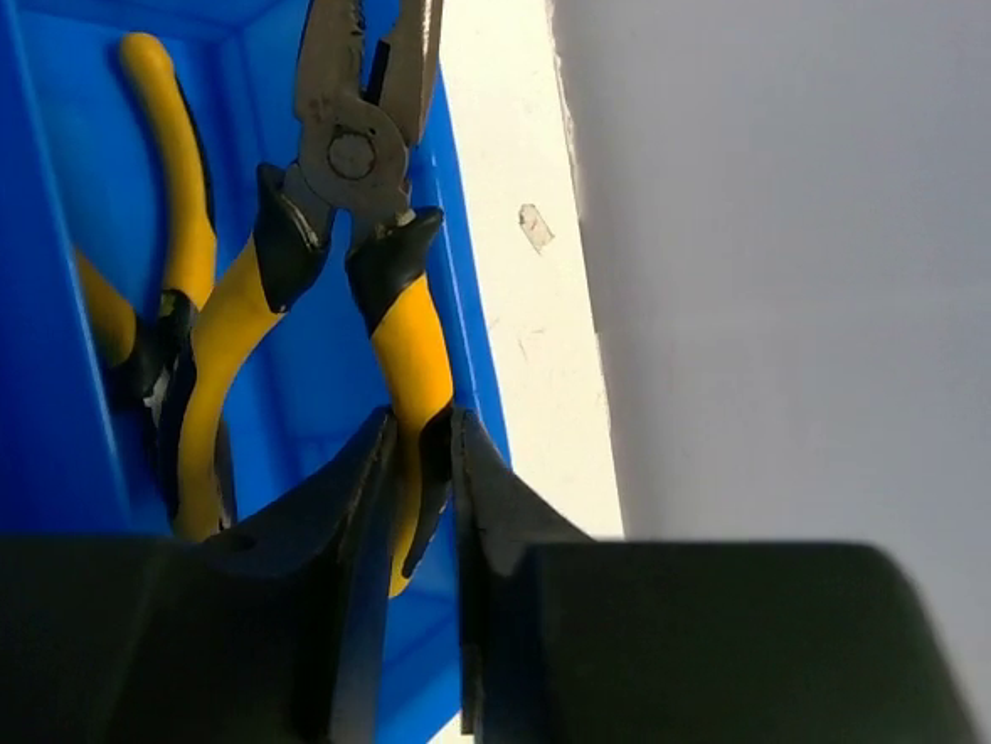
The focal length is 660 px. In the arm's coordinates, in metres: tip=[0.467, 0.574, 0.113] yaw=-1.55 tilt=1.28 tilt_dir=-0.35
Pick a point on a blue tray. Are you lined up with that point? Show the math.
Blue tray: at (7, 224)
Going straight down, the gripper lands at: (227, 439)
Error right in the image: about -0.074 m
Error up in the image: about 0.035 m
Image right, in the arm's axes = (cos(yaw), sin(yaw)) = (cos(-1.55), sin(-1.55)) = (0.021, -1.000)
Image up, in the arm's axes = (-sin(yaw), cos(yaw)) = (1.000, 0.021)
Move = error right * image right + error up * image up = -0.074 * (0.021, -1.000) + 0.035 * (1.000, 0.021) = (0.033, 0.075) m
Goal = tip + move = (0.467, 0.574) + (0.033, 0.075) = (0.500, 0.649) m
Length of the move = sqrt(0.033^2 + 0.075^2) = 0.082 m
Lined up (within 0.02 m)? 0.082 >= 0.02, so no
